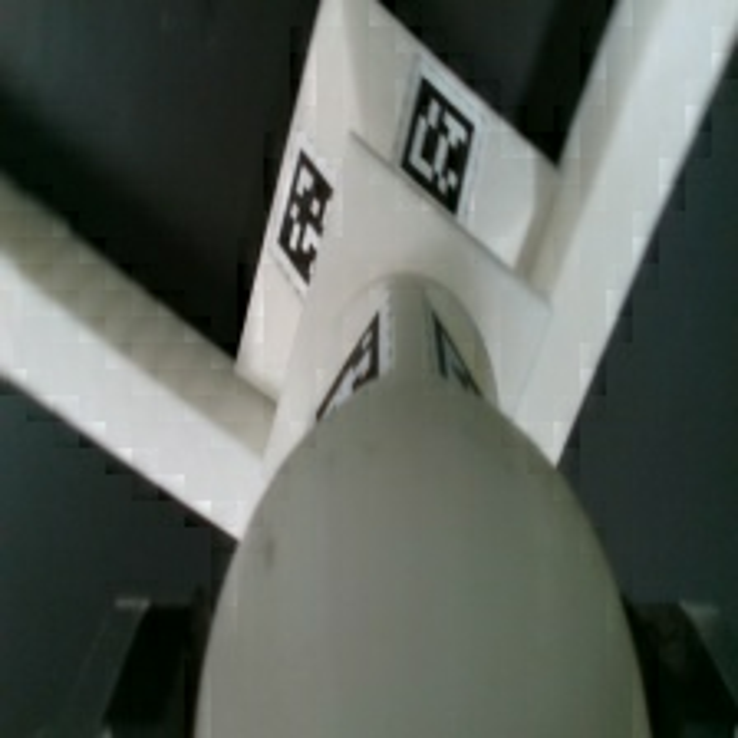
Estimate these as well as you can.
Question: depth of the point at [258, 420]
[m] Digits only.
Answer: 0.180

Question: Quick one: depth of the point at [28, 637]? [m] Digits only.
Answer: 0.226

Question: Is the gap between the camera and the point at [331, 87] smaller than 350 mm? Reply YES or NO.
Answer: YES

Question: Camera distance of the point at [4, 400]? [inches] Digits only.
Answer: 7.9

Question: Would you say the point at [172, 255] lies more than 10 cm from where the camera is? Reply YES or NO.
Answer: YES

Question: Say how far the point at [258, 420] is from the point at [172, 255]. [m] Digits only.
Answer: 0.047

